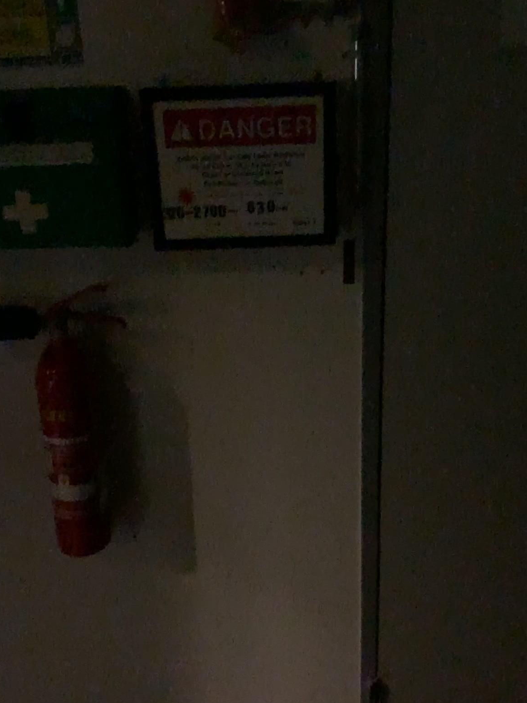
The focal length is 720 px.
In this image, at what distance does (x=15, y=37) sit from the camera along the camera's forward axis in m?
1.17

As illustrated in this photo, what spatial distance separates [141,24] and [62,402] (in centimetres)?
65

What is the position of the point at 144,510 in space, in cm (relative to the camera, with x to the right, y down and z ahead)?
(-24, 33, 149)

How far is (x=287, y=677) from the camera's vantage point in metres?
1.65

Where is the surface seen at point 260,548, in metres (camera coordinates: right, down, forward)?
(-0.01, 0.41, 1.52)

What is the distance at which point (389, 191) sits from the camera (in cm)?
124

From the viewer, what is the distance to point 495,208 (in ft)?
4.09

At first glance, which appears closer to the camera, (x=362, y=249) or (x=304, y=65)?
(x=304, y=65)

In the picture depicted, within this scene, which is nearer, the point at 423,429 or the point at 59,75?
the point at 59,75

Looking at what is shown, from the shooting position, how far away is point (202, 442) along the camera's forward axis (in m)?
1.43

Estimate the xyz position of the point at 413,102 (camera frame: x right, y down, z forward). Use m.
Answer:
(0.25, -0.41, 1.18)

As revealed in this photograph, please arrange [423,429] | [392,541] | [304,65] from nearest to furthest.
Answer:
[304,65] < [423,429] < [392,541]

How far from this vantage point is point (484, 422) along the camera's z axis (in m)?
1.40

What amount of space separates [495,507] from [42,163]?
1.08m

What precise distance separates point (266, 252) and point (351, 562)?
0.69m

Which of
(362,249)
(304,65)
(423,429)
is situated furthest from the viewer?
(423,429)

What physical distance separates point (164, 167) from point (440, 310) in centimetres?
55

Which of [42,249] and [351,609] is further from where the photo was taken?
[351,609]

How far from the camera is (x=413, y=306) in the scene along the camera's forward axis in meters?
1.32

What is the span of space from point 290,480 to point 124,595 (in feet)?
1.51

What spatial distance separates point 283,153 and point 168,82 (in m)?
0.22

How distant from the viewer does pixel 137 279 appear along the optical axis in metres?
1.31

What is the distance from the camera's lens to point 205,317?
134cm
